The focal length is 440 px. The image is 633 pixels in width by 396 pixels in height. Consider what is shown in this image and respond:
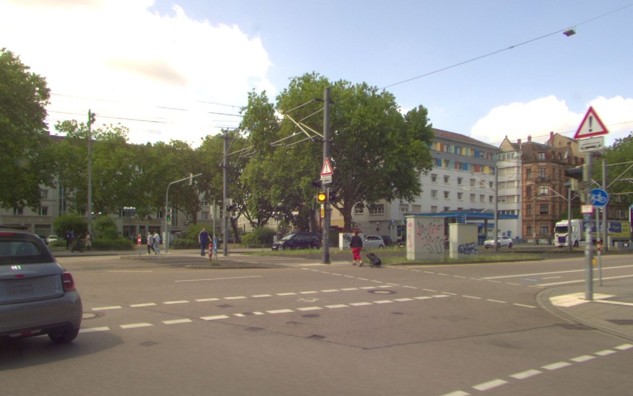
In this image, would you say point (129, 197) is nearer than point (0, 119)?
No

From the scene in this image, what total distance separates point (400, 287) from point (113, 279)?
849cm

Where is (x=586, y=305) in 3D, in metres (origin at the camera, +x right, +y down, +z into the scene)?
(6.19, 2.38, 10.28)

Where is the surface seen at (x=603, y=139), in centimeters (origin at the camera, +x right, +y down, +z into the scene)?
(689, -134, 1106)

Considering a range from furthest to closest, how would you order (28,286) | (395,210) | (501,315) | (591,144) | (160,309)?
(395,210), (591,144), (501,315), (160,309), (28,286)

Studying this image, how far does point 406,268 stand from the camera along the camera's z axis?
61.0ft

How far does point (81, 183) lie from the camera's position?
61.7m

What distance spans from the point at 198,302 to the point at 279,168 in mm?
46441

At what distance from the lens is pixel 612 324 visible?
8.29m

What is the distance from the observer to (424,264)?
67.0ft

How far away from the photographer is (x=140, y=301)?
30.0 feet

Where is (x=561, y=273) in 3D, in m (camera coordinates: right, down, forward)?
(10.31, 3.07, 18.95)

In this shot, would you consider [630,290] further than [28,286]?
Yes

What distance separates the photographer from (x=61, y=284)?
17.2ft

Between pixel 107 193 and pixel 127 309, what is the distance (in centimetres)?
5958

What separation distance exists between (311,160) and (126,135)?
36263 mm

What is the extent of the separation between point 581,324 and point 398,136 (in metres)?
42.9

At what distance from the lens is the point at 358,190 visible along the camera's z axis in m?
58.4

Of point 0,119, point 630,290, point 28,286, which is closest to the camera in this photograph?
point 28,286

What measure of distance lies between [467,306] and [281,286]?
498 centimetres

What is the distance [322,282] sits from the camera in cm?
1329

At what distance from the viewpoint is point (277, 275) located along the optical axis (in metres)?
15.0

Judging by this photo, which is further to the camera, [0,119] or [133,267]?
[0,119]
